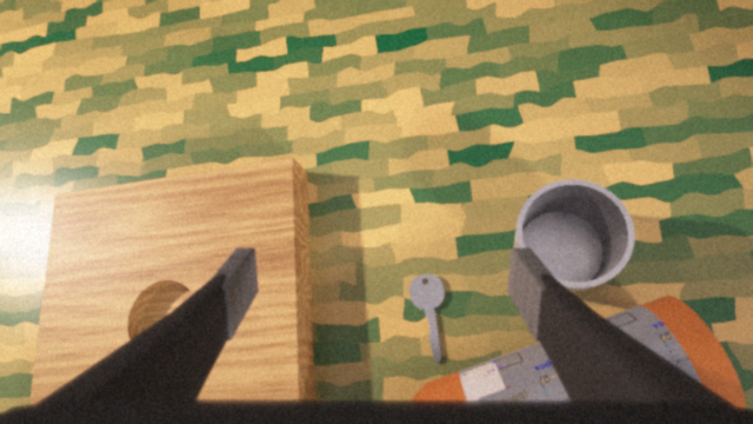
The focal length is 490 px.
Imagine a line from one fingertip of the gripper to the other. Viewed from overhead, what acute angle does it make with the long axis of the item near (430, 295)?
About 83 degrees
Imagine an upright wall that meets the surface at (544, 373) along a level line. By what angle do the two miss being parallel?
About 55 degrees
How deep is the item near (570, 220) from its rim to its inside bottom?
About 5 cm
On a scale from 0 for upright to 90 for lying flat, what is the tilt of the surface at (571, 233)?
About 90 degrees
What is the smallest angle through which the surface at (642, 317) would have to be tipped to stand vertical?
About 32 degrees
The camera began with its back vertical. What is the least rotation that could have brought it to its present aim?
About 71 degrees
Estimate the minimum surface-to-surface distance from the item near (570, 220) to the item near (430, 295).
About 5 cm
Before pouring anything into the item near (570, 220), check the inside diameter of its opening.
About 5 cm
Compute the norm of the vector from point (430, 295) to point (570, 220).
About 10 cm
